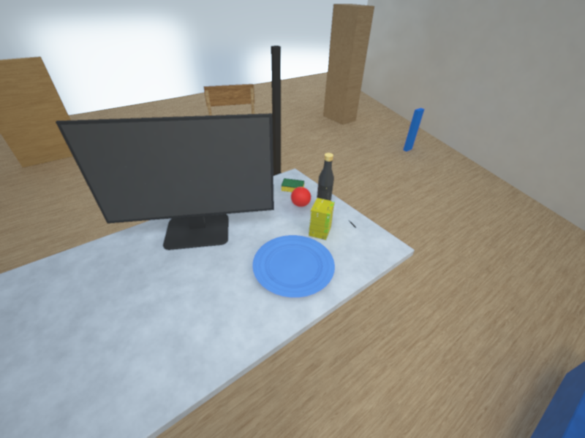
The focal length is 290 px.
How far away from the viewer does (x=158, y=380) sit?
658 mm

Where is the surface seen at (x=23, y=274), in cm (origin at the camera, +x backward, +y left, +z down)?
(-88.0, 82.4, 17.1)

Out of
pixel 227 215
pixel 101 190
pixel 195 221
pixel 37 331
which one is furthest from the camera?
pixel 227 215

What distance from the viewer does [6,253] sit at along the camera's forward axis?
2045 millimetres

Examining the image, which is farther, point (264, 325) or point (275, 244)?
point (275, 244)

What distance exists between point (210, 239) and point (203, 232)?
4.9 cm

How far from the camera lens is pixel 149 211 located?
95.5 cm

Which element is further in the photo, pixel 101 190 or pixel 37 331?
pixel 101 190

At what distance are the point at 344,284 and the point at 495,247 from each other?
6.311ft

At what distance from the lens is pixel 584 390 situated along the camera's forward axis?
1164 mm

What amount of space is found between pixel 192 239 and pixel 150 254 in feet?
0.462

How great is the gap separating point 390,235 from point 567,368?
4.551 ft

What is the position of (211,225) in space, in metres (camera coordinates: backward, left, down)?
(-1.063, 0.298, 0.023)

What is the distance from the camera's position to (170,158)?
2.791ft

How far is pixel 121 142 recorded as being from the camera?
0.799m

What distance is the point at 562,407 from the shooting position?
1.219 metres

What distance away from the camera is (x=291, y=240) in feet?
3.304

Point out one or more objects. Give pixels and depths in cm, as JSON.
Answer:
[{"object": "box", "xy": [321, 218], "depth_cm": 97.5}, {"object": "bottle", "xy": [326, 179], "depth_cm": 107.3}, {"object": "monitor", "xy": [177, 171], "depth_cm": 88.1}, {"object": "sponge", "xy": [291, 185], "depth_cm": 124.5}]
